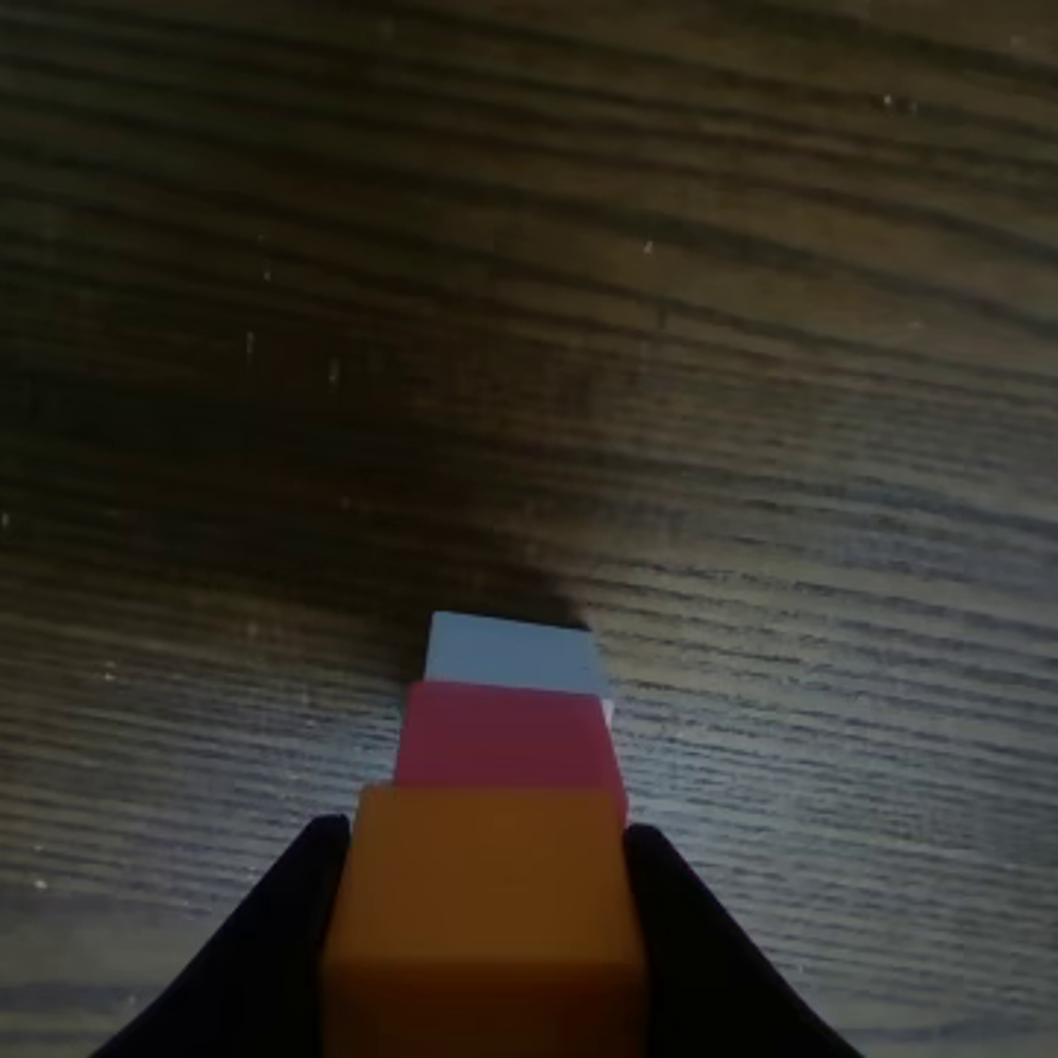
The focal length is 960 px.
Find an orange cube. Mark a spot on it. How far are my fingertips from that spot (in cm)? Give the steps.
Where the fingertips would meet: pixel (475, 883), depth ≈ 9.6 cm
Orange cube: pixel (483, 944), depth ≈ 7.6 cm
Forward = object depth - fingertip depth = 7.6 - 9.6 = -2.0 cm
Right of the fingertips ≈ 0.1 cm
Down from the fingertips ≈ -0.3 cm
Distance = √(forward² + right² + down²) = √((-2.0)² + 0.1² + (-0.3)²) = 2.0 cm
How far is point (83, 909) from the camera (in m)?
0.17
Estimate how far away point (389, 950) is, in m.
0.07
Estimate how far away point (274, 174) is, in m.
0.14
